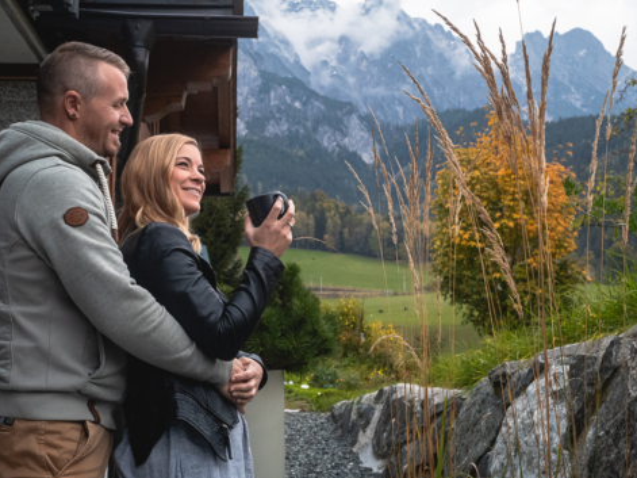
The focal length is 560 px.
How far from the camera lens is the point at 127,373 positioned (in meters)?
1.14

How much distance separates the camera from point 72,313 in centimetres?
98

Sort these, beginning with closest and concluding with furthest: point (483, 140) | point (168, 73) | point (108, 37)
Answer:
1. point (108, 37)
2. point (168, 73)
3. point (483, 140)

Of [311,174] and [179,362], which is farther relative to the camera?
[311,174]

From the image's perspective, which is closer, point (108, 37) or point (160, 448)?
point (160, 448)

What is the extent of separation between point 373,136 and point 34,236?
2.95 feet

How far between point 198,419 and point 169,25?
2.18m

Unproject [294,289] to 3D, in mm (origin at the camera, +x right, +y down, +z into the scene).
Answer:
(-179, 368, 4154)

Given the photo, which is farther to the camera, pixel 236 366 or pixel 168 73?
pixel 168 73

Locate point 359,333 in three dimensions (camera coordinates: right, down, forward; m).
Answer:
(0.79, 1.83, 10.93)

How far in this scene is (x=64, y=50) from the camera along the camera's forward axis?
3.64 feet

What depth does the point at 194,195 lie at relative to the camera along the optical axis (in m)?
1.29

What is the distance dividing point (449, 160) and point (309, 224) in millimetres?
30741

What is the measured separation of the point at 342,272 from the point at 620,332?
37.3 m

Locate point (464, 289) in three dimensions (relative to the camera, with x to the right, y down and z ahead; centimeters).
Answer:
(194, 66, 747)

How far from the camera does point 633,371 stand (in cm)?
190

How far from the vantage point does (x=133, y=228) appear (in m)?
1.28

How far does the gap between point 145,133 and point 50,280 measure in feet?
11.8

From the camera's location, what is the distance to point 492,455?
110 inches

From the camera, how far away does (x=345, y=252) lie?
3230 cm

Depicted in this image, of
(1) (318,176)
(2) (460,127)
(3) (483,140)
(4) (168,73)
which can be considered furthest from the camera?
(1) (318,176)

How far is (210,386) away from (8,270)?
424 mm

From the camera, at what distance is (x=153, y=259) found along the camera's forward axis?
110 cm
